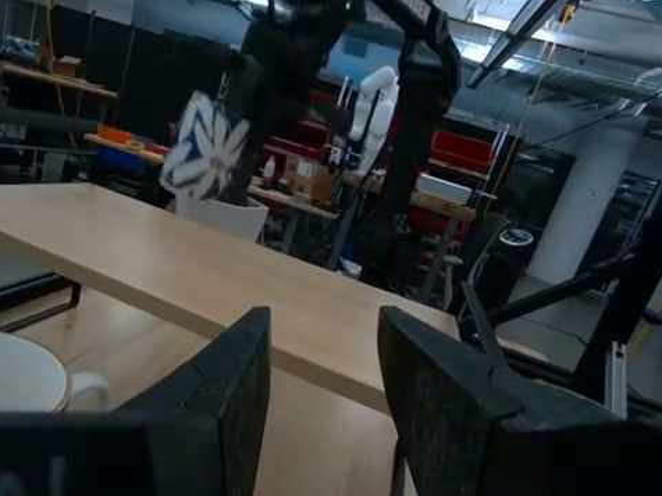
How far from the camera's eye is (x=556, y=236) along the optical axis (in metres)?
4.567

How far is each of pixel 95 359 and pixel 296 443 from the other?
8.14 inches

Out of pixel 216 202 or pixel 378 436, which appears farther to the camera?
pixel 216 202

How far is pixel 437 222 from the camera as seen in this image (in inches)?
132.18

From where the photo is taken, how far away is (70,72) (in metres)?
3.755

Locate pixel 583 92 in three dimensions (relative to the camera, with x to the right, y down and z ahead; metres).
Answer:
(2.331, -1.447, 4.401)

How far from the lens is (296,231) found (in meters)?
3.453

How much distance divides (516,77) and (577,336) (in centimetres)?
246.9

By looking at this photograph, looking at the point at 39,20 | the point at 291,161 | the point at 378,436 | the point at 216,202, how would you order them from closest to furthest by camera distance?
1. the point at 378,436
2. the point at 216,202
3. the point at 291,161
4. the point at 39,20

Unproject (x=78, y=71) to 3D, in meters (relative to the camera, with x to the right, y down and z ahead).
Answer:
(-2.284, -1.600, 3.873)

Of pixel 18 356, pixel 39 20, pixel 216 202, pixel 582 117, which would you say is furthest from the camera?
pixel 582 117

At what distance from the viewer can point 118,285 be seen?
25.8cm

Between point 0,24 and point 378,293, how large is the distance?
484.5 centimetres

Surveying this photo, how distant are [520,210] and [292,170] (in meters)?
2.543

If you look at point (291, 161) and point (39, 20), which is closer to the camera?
point (291, 161)

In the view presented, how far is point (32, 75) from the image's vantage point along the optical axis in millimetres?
3331

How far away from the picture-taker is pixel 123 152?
3256 mm

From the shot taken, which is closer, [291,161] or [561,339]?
[291,161]

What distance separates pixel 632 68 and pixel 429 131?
182.31 inches

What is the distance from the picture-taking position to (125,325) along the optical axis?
482 mm

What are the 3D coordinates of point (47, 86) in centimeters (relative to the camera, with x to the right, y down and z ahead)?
(-238.5, -136.2, 358.0)

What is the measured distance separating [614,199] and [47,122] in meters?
5.087

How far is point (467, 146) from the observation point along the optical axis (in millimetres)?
3736
